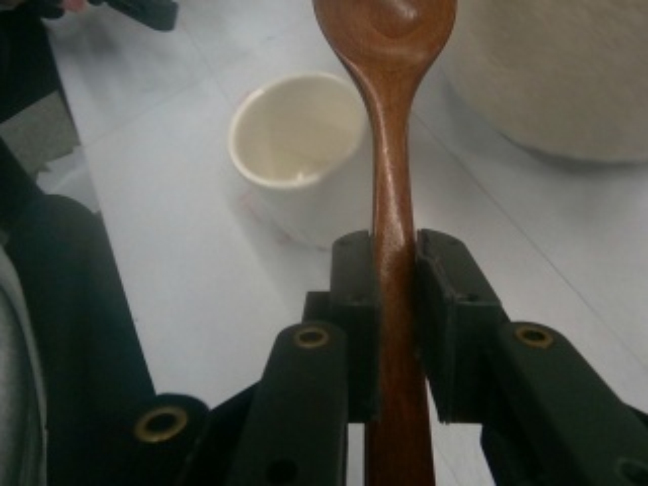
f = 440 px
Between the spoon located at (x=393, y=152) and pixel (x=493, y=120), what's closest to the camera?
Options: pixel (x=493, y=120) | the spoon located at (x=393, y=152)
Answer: the spoon located at (x=393, y=152)
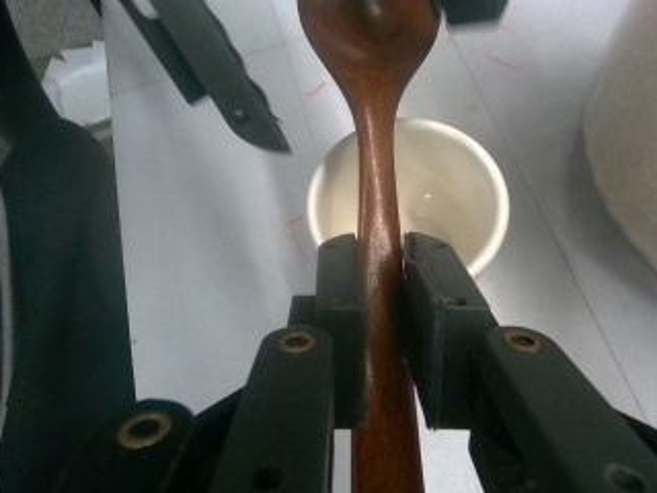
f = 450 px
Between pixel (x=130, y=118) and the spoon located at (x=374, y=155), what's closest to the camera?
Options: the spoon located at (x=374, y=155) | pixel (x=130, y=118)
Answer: the spoon located at (x=374, y=155)
